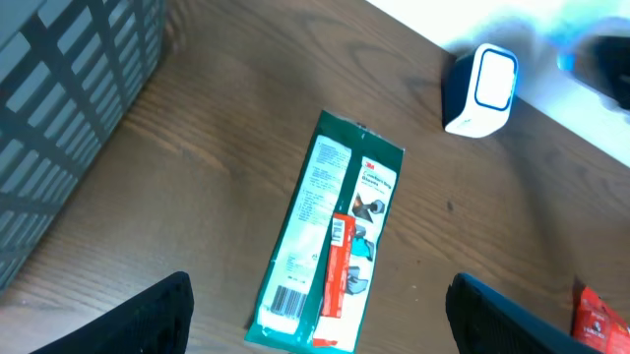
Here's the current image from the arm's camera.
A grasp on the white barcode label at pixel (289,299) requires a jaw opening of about 1.4 inches.
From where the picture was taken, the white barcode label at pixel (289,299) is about 14.5 inches away.
